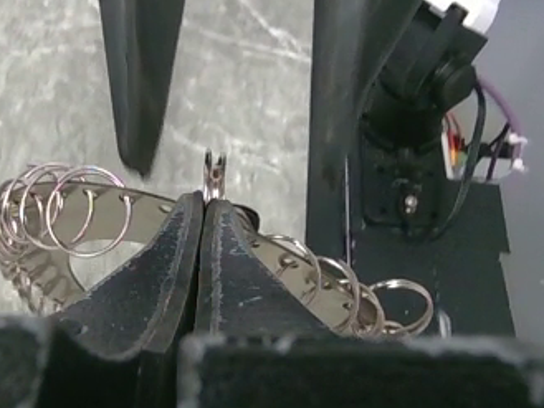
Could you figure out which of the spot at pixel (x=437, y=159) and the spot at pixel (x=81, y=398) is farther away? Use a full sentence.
Between the spot at pixel (x=437, y=159) and the spot at pixel (x=81, y=398), the object deeper in the scene is the spot at pixel (x=437, y=159).
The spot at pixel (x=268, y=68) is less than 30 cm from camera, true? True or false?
False.
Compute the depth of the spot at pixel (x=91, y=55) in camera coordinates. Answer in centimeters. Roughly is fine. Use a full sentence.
Relative to the camera, the spot at pixel (x=91, y=55) sits at a depth of 62 cm.
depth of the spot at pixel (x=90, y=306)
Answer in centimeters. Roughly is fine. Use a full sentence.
The image puts the spot at pixel (x=90, y=306) at a depth of 9 cm.
